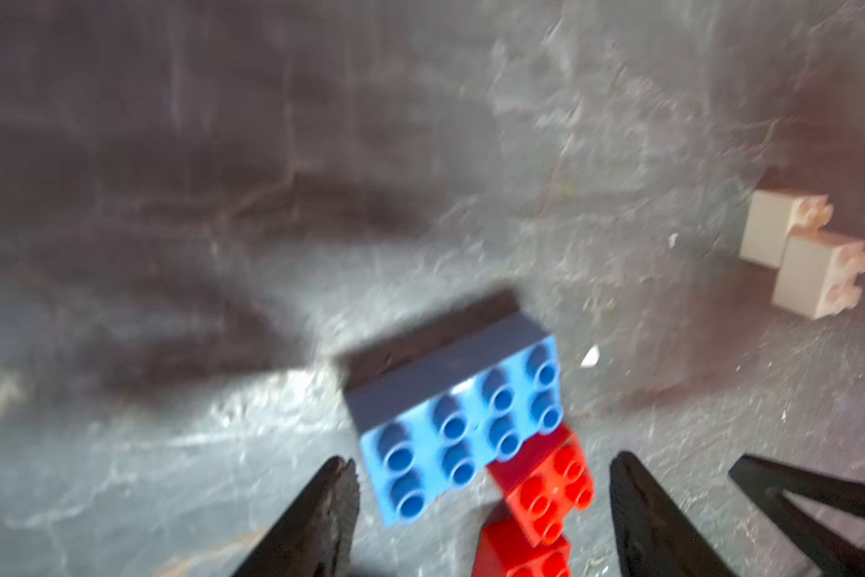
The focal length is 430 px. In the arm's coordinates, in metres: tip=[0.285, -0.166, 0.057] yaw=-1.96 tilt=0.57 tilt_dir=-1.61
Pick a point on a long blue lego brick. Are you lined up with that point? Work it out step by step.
Long blue lego brick: at (449, 415)
Where the gripper would land: (431, 406)
Gap right in the picture ≈ 0.003 m
Gap up in the picture ≈ -0.002 m
Picture right, in the arm's axes = (cos(yaw), sin(yaw)) = (cos(-1.96), sin(-1.96)) = (-0.379, -0.925)
Picture up, in the arm's axes = (-sin(yaw), cos(yaw)) = (0.925, -0.379)
Move = gap right × picture right + gap up × picture up = 0.003 × (-0.379, -0.925) + (-0.002) × (0.925, -0.379) = (-0.003, -0.002) m
Goal = tip + move = (0.285, -0.166) + (-0.003, -0.002) = (0.282, -0.168) m
Length of the move = √((-0.003)² + (-0.002)²) = 0.004 m
Lined up (within 0.02 m)? 0.004 < 0.02, so yes
